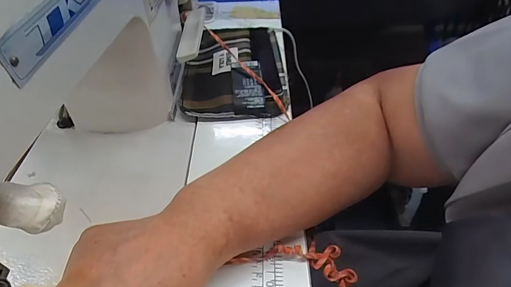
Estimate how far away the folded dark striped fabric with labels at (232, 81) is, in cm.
45.9
